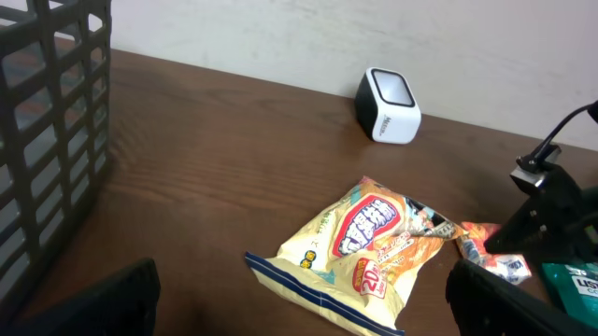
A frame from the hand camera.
the snack bag at 343,269 left or right of hand:
right
the snack bag at 343,269 distance along gripper axis:
120 mm
